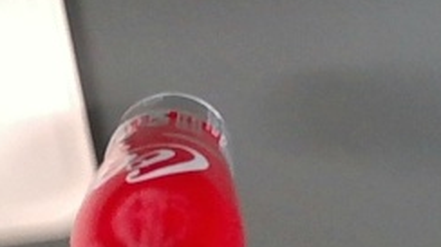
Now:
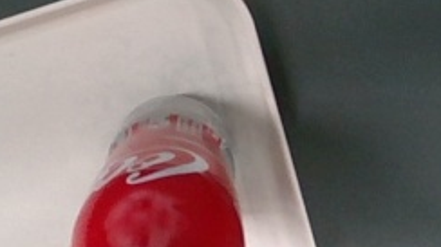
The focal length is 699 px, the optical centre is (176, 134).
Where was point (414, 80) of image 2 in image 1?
out of view
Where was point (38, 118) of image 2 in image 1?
out of view
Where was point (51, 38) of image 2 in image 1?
out of view
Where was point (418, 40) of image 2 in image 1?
out of view
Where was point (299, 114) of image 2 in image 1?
out of view
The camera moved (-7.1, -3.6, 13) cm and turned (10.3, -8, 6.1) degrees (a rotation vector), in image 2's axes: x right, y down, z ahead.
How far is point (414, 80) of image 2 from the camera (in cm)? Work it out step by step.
Match in image 1: out of view, so can't triangulate
Depth ≈ 29.6 cm
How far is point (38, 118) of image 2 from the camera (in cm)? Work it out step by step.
Match in image 1: out of view, so can't triangulate
Depth ≈ 31.9 cm
